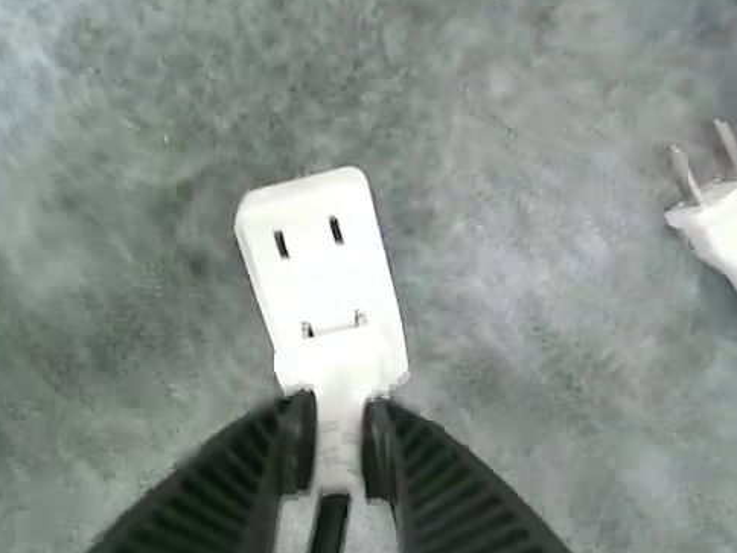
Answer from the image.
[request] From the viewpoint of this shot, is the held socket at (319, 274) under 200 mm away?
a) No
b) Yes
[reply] b) Yes
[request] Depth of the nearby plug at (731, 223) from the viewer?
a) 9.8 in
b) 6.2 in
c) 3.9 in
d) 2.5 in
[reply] b) 6.2 in
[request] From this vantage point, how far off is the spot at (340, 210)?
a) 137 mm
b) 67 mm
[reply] a) 137 mm
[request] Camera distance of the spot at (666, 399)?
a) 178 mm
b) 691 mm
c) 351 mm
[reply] a) 178 mm
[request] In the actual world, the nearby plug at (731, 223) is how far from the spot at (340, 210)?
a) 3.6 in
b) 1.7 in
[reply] a) 3.6 in
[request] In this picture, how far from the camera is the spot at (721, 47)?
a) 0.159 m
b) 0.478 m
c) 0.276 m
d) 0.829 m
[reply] a) 0.159 m
